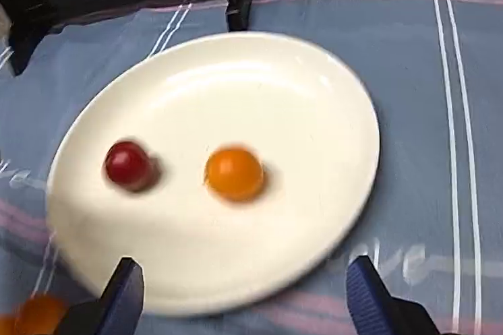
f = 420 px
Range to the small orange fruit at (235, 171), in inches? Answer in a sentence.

The distance from the camera to the small orange fruit at (235, 171) is 10.5 in.

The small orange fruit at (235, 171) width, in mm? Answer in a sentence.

To grasp the small orange fruit at (235, 171), the gripper must open about 39 mm.

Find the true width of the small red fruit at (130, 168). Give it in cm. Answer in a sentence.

The true width of the small red fruit at (130, 168) is 4.1 cm.

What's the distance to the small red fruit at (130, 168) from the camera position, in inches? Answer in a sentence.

Seen from the camera, the small red fruit at (130, 168) lies at a depth of 11.6 in.

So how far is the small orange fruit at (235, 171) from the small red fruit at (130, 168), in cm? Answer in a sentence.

The small orange fruit at (235, 171) and the small red fruit at (130, 168) sit about 8.2 cm from each other.

